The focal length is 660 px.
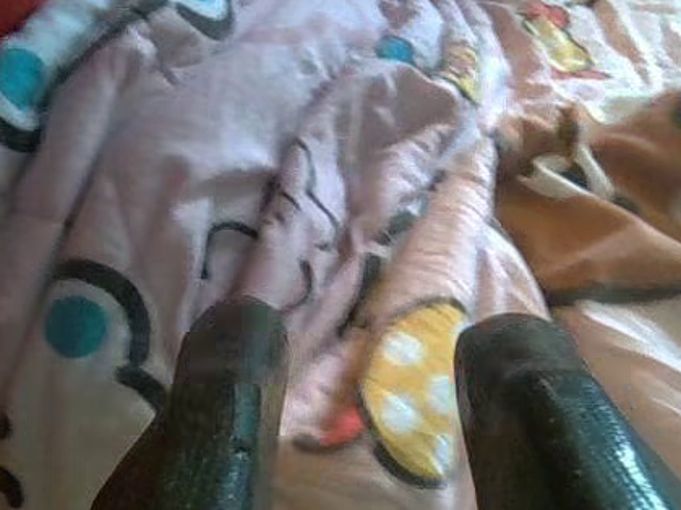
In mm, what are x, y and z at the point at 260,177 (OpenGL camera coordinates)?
(-38, 36, -310)

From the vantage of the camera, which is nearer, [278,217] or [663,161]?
[278,217]

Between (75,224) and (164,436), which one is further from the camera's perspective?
(75,224)

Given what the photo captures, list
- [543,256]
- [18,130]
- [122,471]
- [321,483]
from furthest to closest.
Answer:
[543,256]
[18,130]
[321,483]
[122,471]

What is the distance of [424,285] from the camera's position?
0.269 meters

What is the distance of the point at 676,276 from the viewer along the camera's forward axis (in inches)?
12.74

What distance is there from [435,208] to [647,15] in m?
0.533

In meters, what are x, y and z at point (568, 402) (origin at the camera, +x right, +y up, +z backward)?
(0.024, -0.016, -0.069)

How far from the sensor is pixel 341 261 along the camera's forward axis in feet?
0.984

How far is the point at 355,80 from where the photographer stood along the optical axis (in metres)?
0.363

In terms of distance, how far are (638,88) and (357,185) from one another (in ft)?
1.134

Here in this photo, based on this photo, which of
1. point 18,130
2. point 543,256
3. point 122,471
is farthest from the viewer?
point 543,256

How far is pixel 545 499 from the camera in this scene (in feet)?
0.207

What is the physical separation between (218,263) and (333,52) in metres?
0.153

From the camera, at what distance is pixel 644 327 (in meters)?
0.309

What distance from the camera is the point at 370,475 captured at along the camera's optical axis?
0.214 meters

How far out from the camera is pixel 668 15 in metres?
0.711

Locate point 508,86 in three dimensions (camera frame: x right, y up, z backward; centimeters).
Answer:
(13.0, 13.0, -52.3)

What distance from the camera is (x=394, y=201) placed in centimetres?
32.3

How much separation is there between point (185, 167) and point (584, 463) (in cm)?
25.2

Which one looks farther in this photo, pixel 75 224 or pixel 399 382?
pixel 75 224

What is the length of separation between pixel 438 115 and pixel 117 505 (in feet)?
1.124

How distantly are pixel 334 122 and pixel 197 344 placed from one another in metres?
0.270
